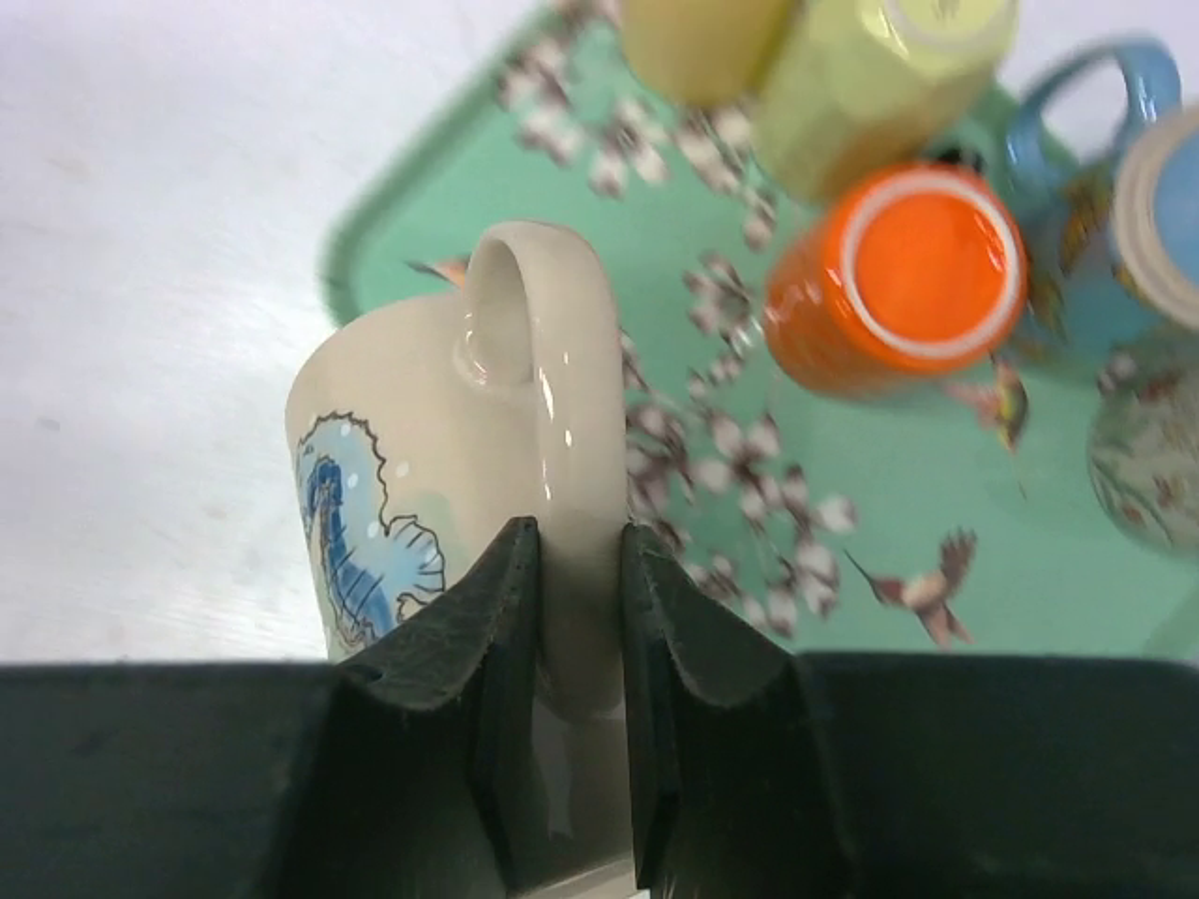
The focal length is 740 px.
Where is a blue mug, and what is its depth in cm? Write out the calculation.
Location: (1089, 308)
Opposite edges: (1092, 47), (1092, 358)
Size in the image = 358 - 47 = 311 px
Actual size ≈ 12.5 cm
Distance from the camera = focal length × actual size / size in the image = 740 × 12.5 / 311 = 29.7 cm
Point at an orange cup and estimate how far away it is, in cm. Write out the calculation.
Location: (902, 289)
Opposite edges: (765, 318), (1019, 239)
Size in the image = √((1019 - 765)² + (318 - 239)²) = 266 px
Actual size ≈ 10.8 cm
Distance from the camera = focal length × actual size / size in the image = 740 × 10.8 / 266 = 30.0 cm
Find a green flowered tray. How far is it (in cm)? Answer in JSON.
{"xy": [769, 478], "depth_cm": 36.4}
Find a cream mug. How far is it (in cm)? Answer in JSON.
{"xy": [456, 412], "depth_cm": 17.1}
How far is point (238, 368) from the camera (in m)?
0.36
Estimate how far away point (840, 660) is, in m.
0.04
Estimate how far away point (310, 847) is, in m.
0.04
